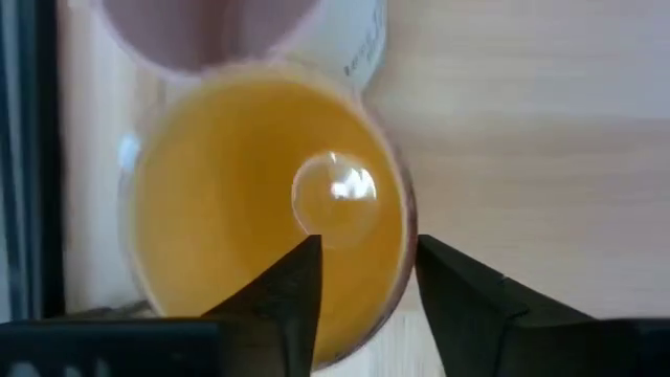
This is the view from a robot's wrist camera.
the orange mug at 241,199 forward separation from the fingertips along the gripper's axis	0.018 m.
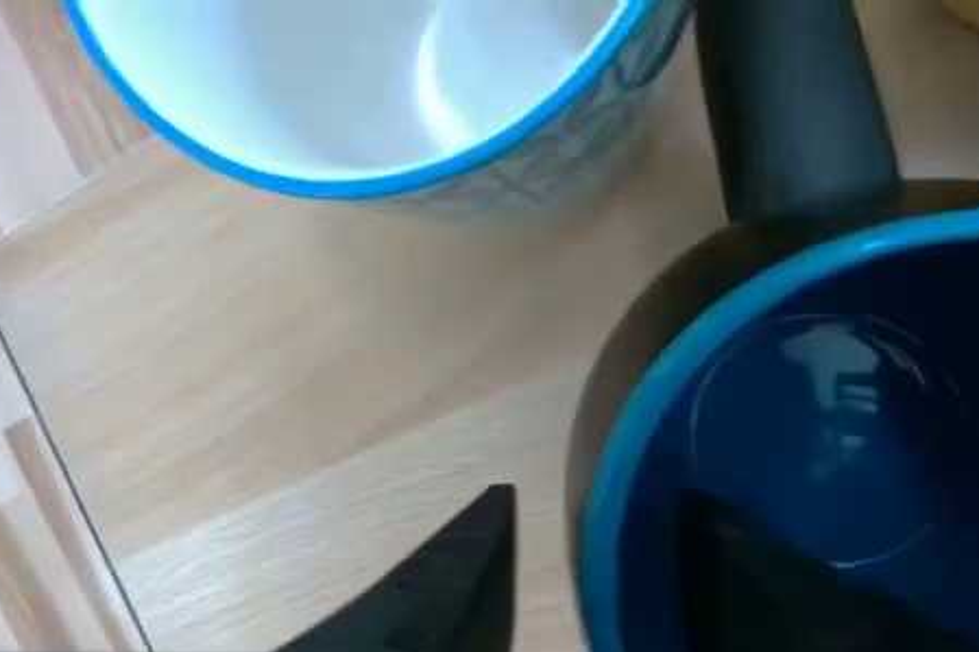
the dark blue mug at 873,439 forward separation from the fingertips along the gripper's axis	0.033 m.
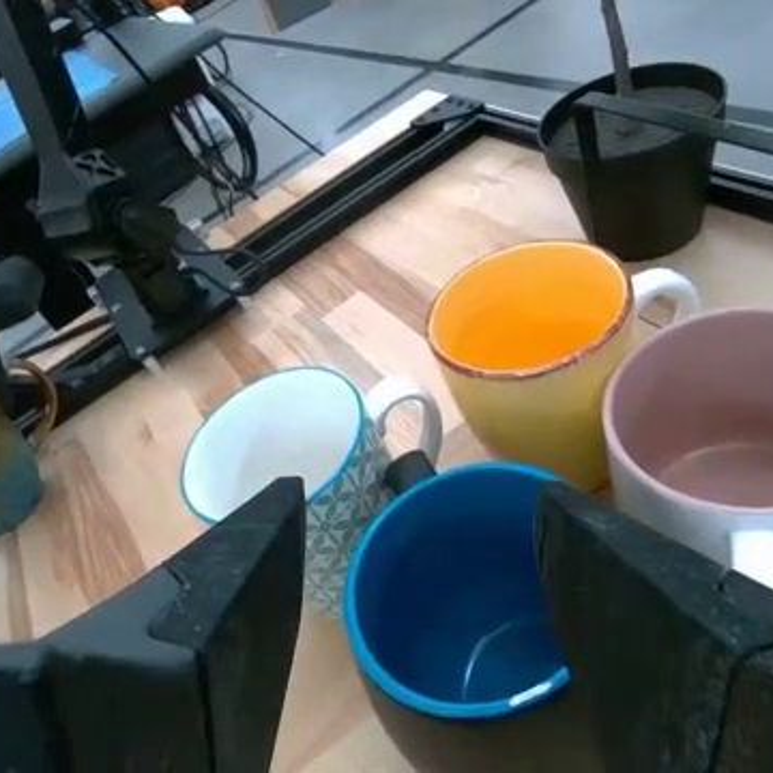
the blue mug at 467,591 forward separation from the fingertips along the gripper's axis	0.139 m.
